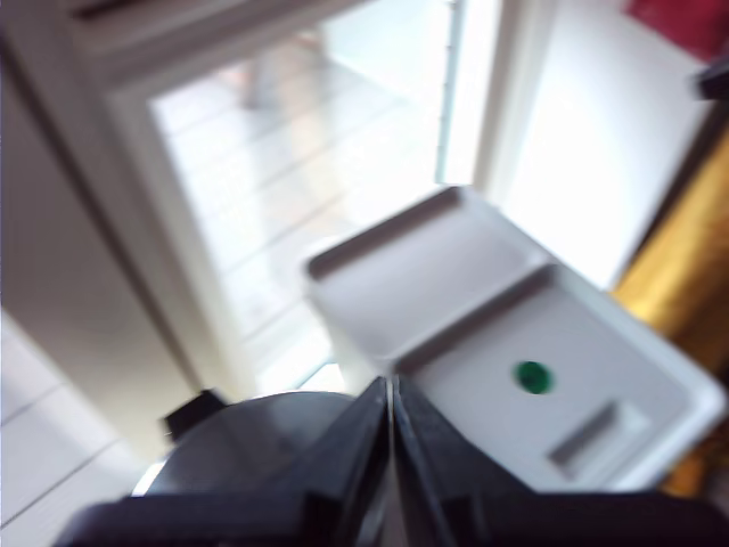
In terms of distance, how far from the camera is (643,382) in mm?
488

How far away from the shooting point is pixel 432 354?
0.515m

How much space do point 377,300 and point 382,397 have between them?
441 mm

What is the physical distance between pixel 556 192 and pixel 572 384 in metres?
0.663

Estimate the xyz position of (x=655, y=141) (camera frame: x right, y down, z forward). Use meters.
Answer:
(0.454, -0.233, 0.846)

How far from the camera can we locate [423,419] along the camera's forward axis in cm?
10.4

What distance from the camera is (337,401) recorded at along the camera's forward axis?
50.3 cm

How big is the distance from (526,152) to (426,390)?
0.725m

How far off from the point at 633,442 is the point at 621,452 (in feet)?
0.055

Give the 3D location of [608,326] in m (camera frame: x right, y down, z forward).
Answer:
(0.237, 0.043, 0.530)

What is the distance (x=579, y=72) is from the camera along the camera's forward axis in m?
0.881

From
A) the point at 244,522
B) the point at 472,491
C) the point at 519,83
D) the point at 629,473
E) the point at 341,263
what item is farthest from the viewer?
the point at 519,83

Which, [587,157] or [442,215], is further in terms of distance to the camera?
[587,157]

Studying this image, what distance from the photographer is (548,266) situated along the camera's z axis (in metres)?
0.565

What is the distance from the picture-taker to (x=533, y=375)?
499 mm

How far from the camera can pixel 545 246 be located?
60.0 centimetres

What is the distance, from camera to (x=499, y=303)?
54.8 centimetres

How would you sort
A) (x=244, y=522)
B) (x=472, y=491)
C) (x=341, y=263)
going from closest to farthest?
(x=244, y=522) < (x=472, y=491) < (x=341, y=263)

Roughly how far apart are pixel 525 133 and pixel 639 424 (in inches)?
28.25

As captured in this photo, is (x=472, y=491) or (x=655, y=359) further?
(x=655, y=359)

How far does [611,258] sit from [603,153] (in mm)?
227

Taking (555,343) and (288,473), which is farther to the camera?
(555,343)

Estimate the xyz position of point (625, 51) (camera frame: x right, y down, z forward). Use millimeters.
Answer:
(386, -361, 805)
